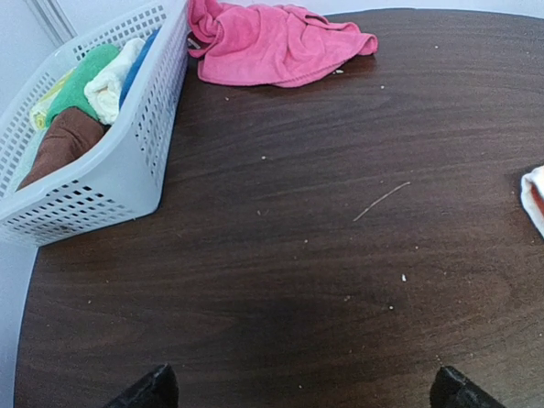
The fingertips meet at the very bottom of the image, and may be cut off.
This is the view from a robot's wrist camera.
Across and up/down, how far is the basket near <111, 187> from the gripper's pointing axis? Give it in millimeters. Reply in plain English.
The in-plane displacement from the gripper axis to the basket near <111, 187> amounts to 138 millimeters left and 36 millimeters up.
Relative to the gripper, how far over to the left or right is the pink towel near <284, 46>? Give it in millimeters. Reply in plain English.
To line the gripper up with the pink towel near <284, 46>, it needs to move 23 millimeters left.
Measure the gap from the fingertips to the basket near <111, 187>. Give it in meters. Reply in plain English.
The gap from the gripper tips to the basket near <111, 187> is around 0.187 meters.
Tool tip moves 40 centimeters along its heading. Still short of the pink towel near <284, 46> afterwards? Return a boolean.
False
